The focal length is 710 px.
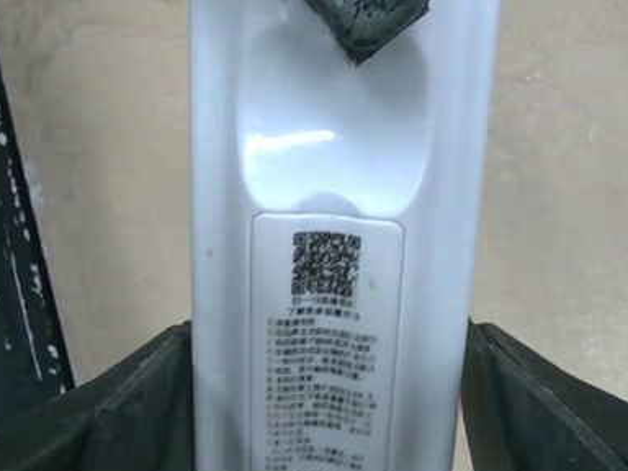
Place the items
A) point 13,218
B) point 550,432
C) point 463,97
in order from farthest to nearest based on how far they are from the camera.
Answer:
1. point 13,218
2. point 463,97
3. point 550,432

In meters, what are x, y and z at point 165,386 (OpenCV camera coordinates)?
(-0.023, 0.023, 0.112)

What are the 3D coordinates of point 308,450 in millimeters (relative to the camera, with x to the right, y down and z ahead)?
(-1, 36, 120)

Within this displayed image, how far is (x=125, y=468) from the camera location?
9.1 cm

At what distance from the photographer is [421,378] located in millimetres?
116

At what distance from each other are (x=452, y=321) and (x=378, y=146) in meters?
0.031

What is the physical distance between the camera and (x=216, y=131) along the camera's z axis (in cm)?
11.1

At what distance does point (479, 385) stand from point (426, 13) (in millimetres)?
63

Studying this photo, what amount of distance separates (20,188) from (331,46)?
288 millimetres

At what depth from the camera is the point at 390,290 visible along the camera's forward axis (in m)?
0.111

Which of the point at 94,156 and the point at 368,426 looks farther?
the point at 94,156

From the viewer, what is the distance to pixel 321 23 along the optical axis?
10.3 cm

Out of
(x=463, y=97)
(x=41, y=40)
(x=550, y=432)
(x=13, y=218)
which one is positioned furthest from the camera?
(x=41, y=40)

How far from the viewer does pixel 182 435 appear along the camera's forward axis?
4.77 inches

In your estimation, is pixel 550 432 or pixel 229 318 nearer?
pixel 550 432

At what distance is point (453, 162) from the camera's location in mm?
108

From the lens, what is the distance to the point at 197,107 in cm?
11.2

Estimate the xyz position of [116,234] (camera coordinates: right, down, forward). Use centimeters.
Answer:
(-9.5, -0.1, 34.8)

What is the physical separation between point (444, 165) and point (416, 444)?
47mm

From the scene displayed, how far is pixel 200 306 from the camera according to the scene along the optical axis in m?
0.120

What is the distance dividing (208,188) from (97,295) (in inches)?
9.70

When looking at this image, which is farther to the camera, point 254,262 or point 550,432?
point 254,262
